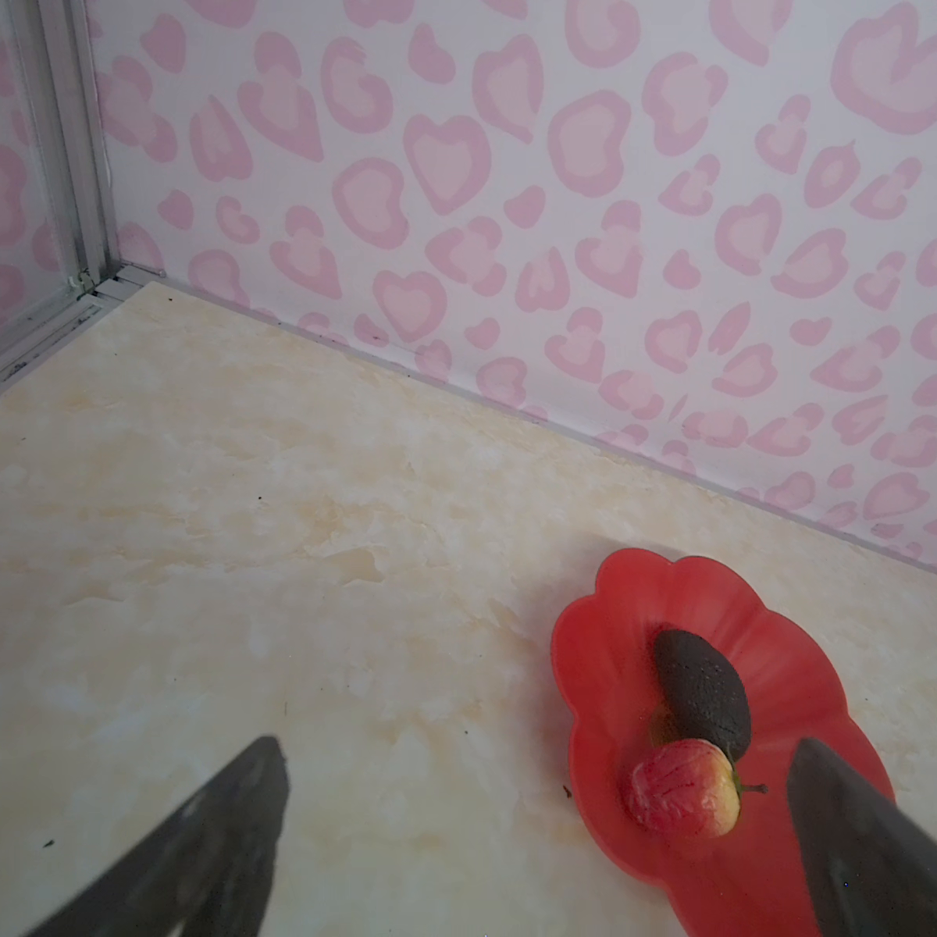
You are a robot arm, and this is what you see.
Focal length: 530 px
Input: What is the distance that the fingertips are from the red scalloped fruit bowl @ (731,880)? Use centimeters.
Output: 31.9
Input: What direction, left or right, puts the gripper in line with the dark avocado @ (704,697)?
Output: right
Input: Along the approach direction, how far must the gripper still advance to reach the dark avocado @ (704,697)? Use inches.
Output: 7.6
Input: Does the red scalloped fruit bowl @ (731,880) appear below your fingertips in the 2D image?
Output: yes
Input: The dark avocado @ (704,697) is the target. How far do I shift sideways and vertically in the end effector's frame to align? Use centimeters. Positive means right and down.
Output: (12.0, 20.5)
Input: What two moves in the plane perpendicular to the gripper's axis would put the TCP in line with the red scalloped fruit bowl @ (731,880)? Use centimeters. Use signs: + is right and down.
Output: (12.4, 26.8)
